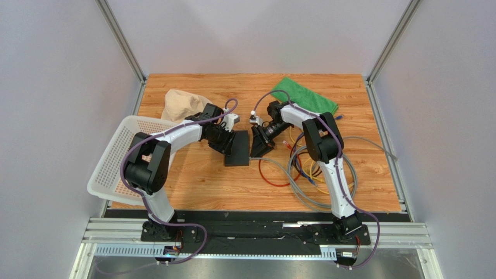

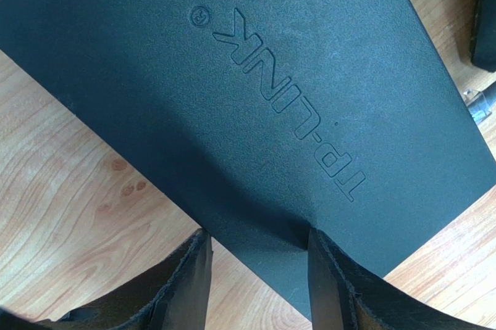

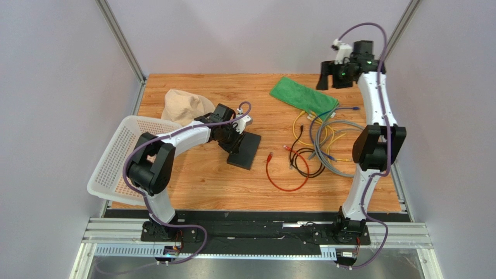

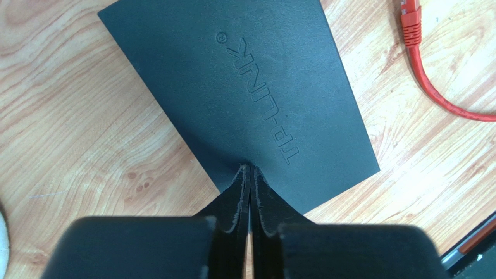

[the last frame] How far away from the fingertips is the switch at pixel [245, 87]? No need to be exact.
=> approx. 5 cm
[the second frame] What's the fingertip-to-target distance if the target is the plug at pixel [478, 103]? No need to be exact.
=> approx. 10 cm
